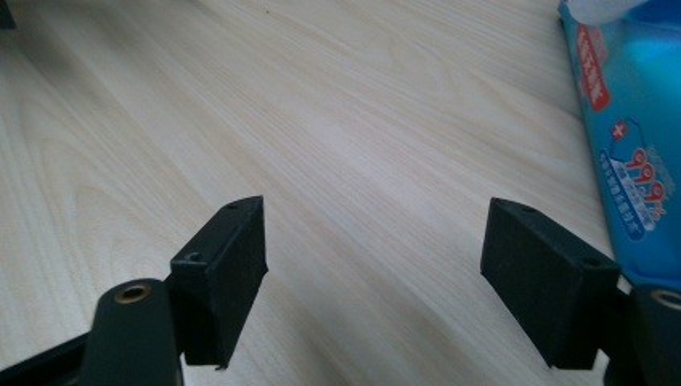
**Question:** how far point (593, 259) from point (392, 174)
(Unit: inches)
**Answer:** 3.7 inches

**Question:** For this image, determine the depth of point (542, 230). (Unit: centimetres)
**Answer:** 7.8 centimetres

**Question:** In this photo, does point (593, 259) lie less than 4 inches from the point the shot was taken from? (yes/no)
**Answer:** yes

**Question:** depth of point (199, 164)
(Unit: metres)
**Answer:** 0.160 metres

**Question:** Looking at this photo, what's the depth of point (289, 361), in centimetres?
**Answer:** 11.3 centimetres

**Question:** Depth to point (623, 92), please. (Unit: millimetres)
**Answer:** 131 millimetres

